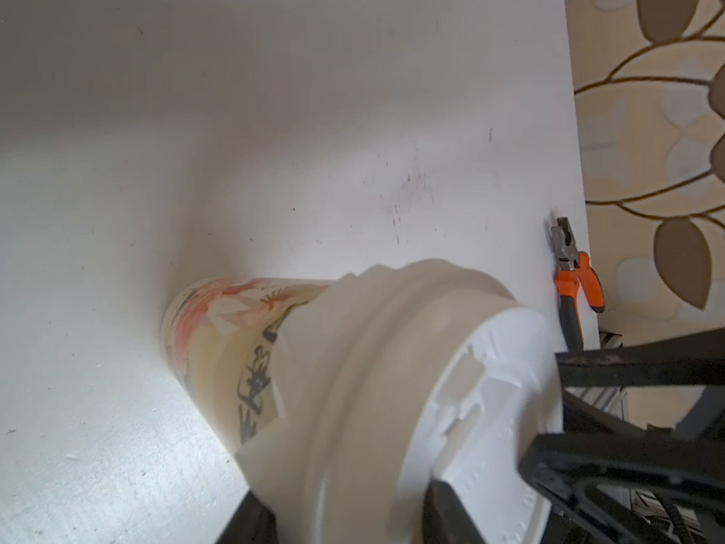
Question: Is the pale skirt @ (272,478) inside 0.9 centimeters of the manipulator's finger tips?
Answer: no

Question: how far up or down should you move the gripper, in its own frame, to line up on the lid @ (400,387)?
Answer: I'd say 3.0 centimeters up.

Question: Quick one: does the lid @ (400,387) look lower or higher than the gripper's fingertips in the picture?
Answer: The lid @ (400,387) is higher in the picture.

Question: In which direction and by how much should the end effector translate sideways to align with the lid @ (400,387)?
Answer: Probably 1.0 centimeters right.

